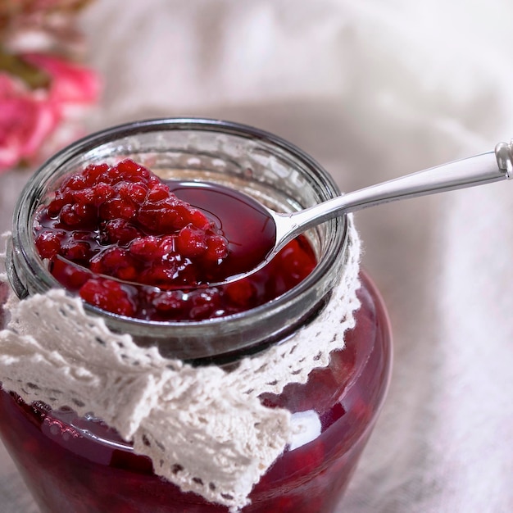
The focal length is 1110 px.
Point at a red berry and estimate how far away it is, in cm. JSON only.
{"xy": [108, 296], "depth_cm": 20.1}
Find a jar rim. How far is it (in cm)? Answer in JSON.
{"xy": [182, 326], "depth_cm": 19.4}
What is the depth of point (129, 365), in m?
0.20
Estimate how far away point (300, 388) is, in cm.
21.3
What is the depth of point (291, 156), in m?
0.24
